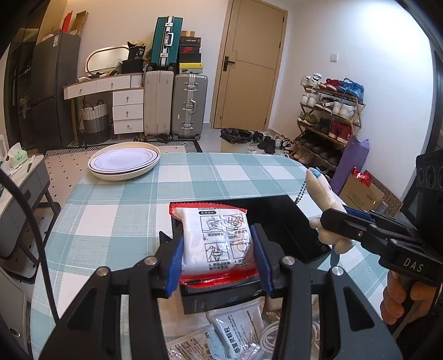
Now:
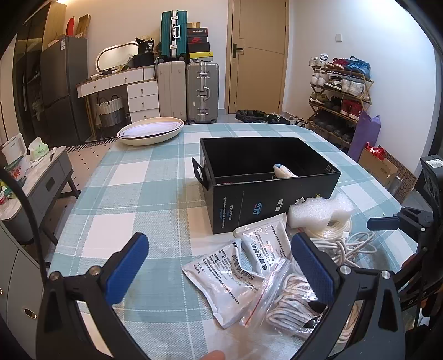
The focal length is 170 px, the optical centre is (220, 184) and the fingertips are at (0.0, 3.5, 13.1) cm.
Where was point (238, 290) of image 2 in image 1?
out of view
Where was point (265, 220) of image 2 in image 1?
[241, 305]
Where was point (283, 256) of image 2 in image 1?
[256, 340]
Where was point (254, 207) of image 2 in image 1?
[228, 299]
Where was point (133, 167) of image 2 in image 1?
[101, 212]
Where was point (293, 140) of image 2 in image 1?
[283, 199]
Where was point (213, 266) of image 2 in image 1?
[186, 351]
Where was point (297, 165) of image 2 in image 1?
[284, 226]
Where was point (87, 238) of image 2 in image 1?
[59, 298]
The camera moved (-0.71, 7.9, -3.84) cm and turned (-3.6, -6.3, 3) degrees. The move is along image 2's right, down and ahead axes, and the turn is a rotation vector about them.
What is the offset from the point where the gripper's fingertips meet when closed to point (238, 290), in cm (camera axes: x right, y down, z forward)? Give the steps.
In image 1: out of view, so can't triangulate
Depth by eye ≈ 13.6 cm
Right of the camera ≈ 1.7 cm
Down from the camera ≈ 9.8 cm
From the fingertips = (right, down, depth) − fingertips = (1.7, 9.8, 13.6) − (0.0, 3.5, 13.1) = (1.7, 6.3, 0.5) cm
Between the fingers? no
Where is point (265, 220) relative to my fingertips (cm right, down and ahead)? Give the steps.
In image 1: (241, 305)
Lens distortion: too large to triangulate
Depth by eye ≈ 19.7 cm
Right of the camera ≈ 5.4 cm
Down from the camera ≈ 4.4 cm
From the fingertips = (right, down, depth) − fingertips = (5.4, 4.4, 19.7) − (0.0, 3.5, 13.1) = (5.4, 0.9, 6.6) cm
Between the fingers? no
